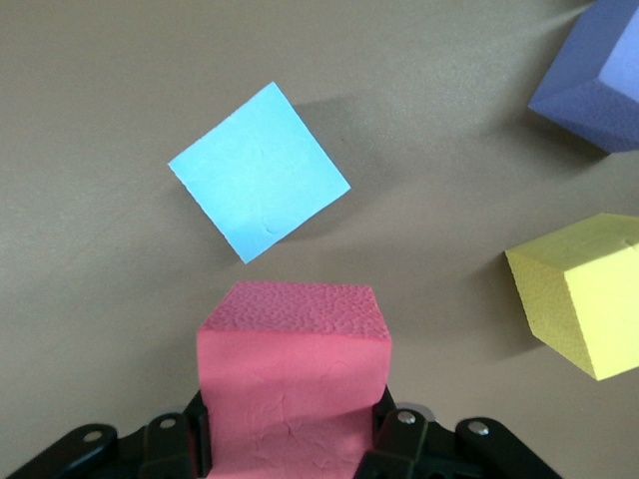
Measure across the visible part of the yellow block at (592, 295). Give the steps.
True span ≈ 8.4 cm
Opposite edges: (569, 226), (618, 373)
Span in the image = √((618 − 569)² + (373 − 226)²) = 155 px
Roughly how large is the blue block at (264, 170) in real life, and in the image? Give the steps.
True span ≈ 6.0 cm
Opposite edges: (206, 214), (311, 135)
Span in the image = √((311 − 206)² + (214 − 135)²) = 131 px
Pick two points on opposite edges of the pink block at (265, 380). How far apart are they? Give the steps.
True span ≈ 5.7 cm
Opposite edges: (200, 380), (386, 380)
Span in the image = 386 − 200 = 186 px
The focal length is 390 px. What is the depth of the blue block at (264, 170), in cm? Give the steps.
Distance from the camera = focal length × true span ÷ span in the image = 390 × 6.0 ÷ 131 = 17.9 cm
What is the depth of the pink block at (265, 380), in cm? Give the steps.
Distance from the camera = focal length × true span ÷ span in the image = 390 × 5.7 ÷ 186 = 12.0 cm
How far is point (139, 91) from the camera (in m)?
0.23
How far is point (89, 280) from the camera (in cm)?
24.1
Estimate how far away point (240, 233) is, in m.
0.18
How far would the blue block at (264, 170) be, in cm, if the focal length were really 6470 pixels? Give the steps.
Distance from the camera = focal length × true span ÷ span in the image = 6470 × 6.0 ÷ 131 = 296.3 cm
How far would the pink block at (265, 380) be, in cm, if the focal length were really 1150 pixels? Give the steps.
Distance from the camera = focal length × true span ÷ span in the image = 1150 × 5.7 ÷ 186 = 35.2 cm
